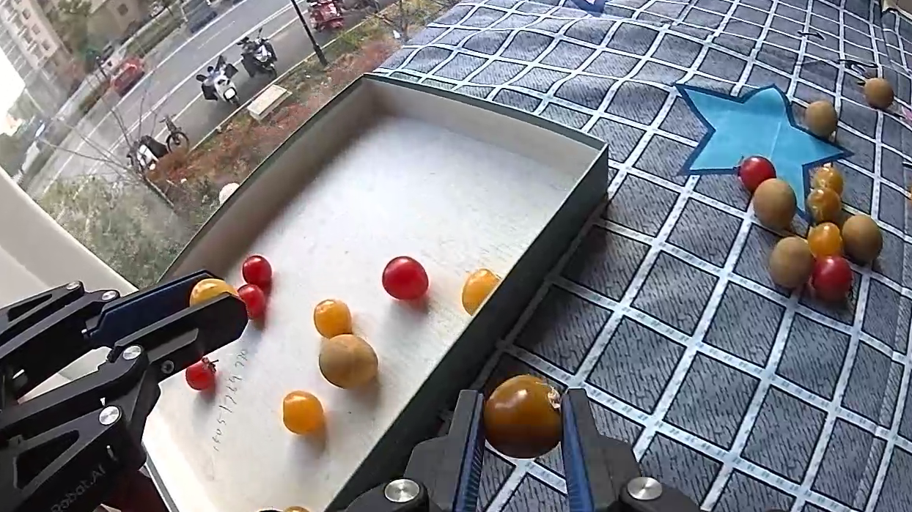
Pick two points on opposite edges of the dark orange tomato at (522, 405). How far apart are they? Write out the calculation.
Real size ≈ 2.3 cm
Opposite edges: (522, 374), (522, 458)
Size in pixels = 458 - 374 = 84 px
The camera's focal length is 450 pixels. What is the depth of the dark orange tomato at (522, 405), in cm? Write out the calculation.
Depth = focal length * real size / size in pixels = 450 * 2.3 / 84 = 12.3 cm
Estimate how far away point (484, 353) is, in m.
0.213
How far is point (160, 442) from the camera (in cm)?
20.2
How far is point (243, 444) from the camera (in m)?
0.204
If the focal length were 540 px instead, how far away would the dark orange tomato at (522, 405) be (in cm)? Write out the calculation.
Depth = focal length * real size / size in pixels = 540 * 2.3 / 84 = 14.8 cm
